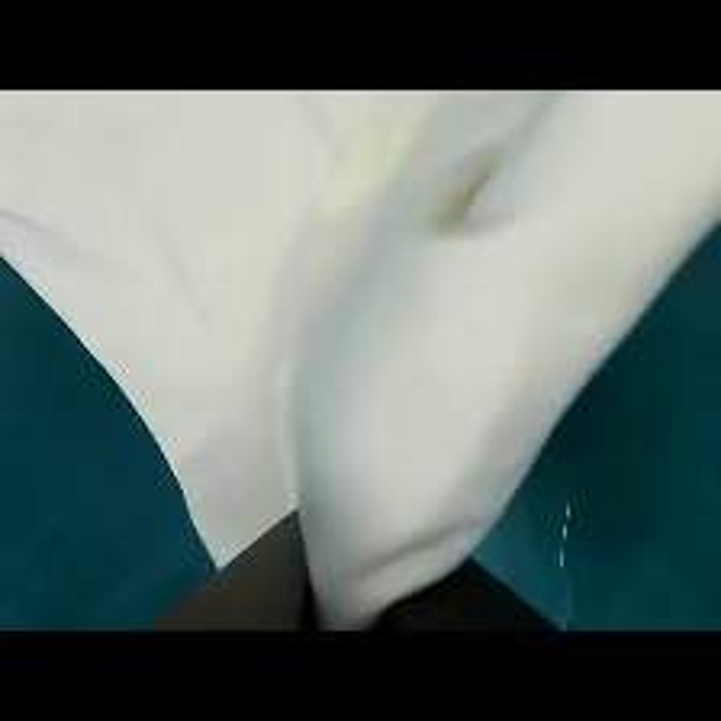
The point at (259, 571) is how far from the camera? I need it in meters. about 0.124 meters
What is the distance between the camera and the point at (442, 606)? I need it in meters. about 0.110 meters
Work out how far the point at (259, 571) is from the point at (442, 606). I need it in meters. about 0.032 meters
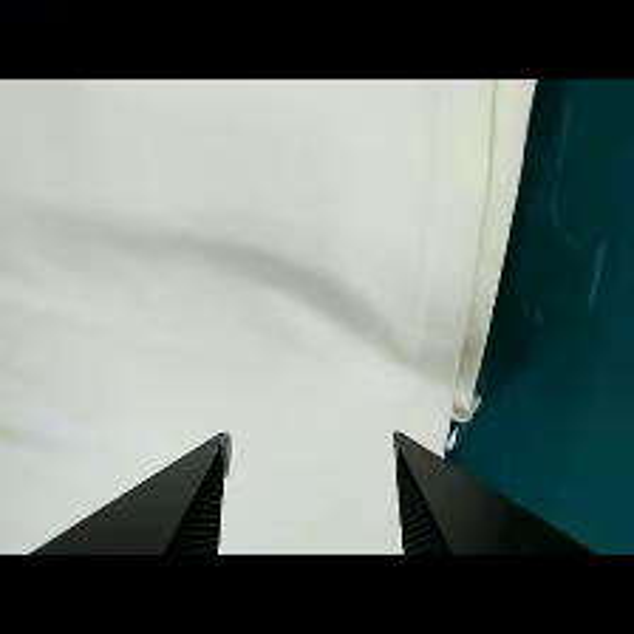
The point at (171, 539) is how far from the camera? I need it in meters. about 0.120 meters
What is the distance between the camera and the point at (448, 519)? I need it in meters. about 0.120 meters
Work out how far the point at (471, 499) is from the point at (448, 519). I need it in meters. about 0.006 meters
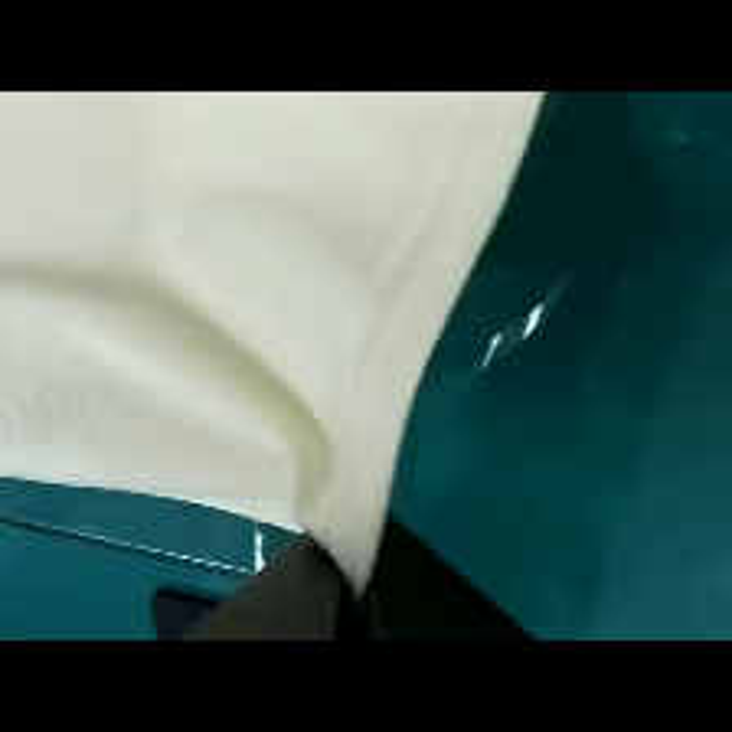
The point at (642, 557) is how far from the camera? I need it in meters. about 0.274 meters
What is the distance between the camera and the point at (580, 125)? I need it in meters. about 0.199 meters
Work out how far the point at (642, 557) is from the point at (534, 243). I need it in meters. about 0.129 meters
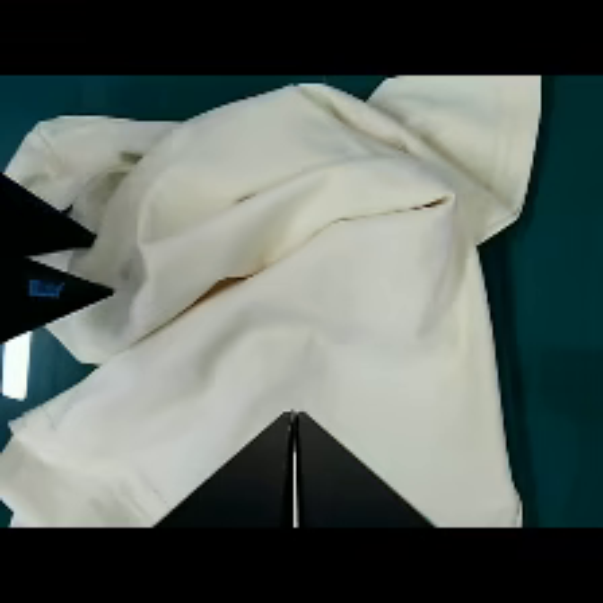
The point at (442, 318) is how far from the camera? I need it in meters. about 0.337 meters
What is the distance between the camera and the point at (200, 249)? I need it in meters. about 0.353 meters
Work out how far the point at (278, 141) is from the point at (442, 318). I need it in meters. about 0.135 meters
